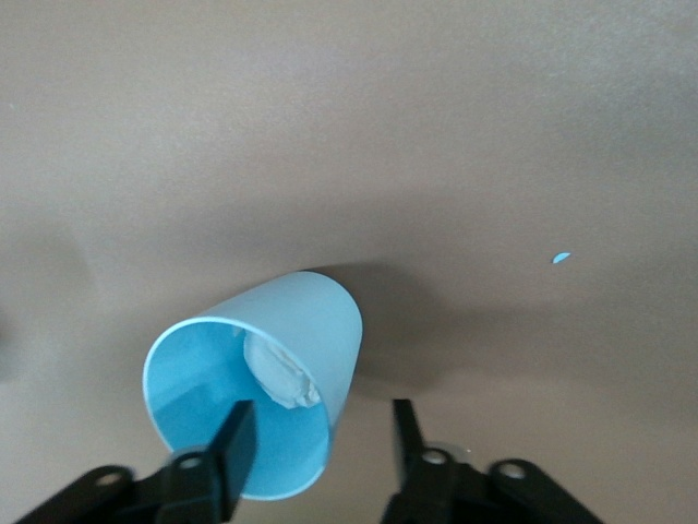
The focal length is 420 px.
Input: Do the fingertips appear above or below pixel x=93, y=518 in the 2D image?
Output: The fingertips appear above pixel x=93, y=518 in the 2D image.
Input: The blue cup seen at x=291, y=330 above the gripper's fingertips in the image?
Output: Yes.
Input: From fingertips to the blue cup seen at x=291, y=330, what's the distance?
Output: 4.1 centimeters away.
